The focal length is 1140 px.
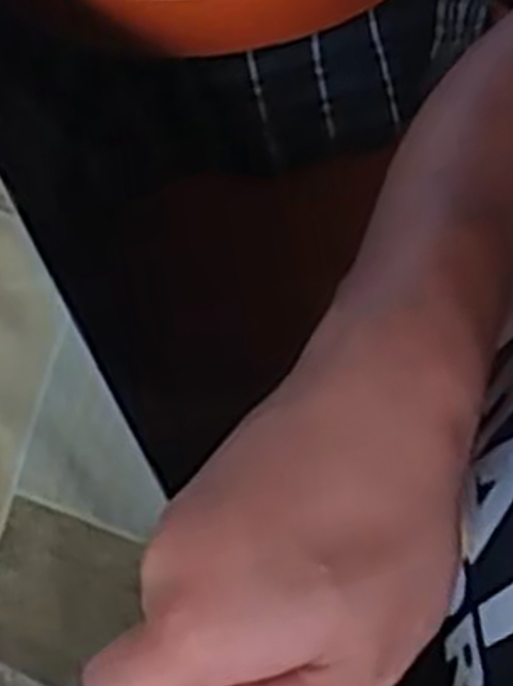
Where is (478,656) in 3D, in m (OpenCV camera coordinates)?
(0.062, 0.088, 0.350)

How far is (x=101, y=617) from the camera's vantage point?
366mm

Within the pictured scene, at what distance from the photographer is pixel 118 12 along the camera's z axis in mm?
675

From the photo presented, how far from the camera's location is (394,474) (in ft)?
0.951

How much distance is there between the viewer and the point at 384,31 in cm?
71.8

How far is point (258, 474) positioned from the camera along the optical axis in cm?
29.6

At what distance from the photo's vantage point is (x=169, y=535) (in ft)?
0.984

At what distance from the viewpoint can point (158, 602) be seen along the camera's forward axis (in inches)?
11.46

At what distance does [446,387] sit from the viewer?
0.299 metres

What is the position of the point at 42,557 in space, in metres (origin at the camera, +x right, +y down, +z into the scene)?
(-0.070, 0.069, 0.375)

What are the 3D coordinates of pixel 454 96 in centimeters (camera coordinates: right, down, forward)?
(6.4, -8.1, 37.6)

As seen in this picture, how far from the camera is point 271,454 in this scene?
0.297m
